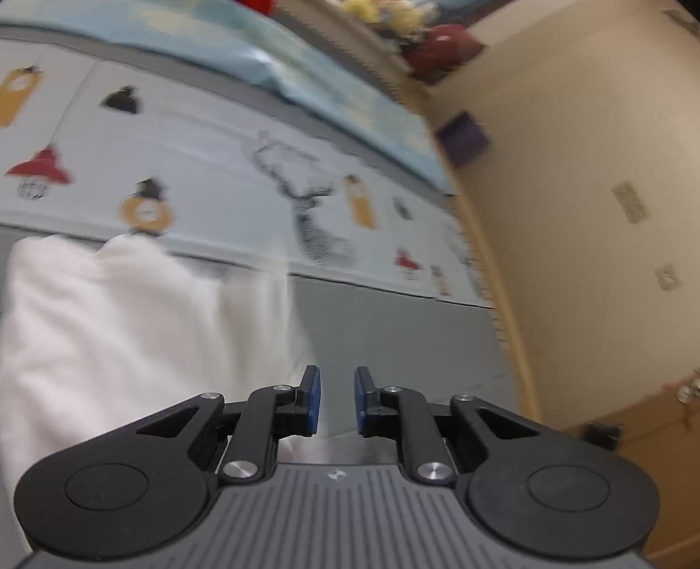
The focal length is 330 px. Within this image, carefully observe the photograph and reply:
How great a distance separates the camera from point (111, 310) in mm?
210

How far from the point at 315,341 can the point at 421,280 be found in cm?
32.9

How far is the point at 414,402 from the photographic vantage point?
0.312ft

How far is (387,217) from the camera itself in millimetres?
654

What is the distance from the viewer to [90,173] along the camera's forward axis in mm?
240

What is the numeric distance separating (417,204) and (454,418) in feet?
2.58

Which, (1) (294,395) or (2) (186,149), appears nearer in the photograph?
(1) (294,395)

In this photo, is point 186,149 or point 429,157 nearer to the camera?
point 186,149

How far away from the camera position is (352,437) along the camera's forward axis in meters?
0.34

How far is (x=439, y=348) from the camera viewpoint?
579mm

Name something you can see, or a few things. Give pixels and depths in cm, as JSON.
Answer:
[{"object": "small white garment", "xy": [126, 325], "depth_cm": 21.5}, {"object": "beige wall", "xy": [592, 174], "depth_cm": 102.6}]

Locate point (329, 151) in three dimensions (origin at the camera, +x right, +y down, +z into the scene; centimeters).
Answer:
(-3.9, -25.9, 60.5)

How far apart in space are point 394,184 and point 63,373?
0.75 meters

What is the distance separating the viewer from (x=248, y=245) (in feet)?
1.18

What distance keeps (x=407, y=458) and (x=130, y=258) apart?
26.9 centimetres

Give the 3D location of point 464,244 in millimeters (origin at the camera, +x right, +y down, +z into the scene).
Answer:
(351, -123, 963)

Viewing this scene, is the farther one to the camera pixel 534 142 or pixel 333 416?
pixel 534 142

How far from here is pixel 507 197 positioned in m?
1.29
